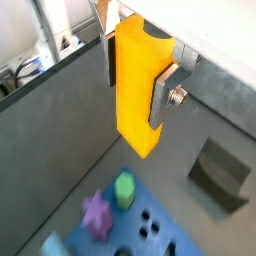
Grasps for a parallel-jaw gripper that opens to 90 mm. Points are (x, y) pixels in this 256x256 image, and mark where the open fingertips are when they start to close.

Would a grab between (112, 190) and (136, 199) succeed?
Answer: Yes

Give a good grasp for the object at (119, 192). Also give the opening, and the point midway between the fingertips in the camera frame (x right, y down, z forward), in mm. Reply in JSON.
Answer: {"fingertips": [[111, 193], [138, 192]], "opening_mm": 59, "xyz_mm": [0, 105, 342]}

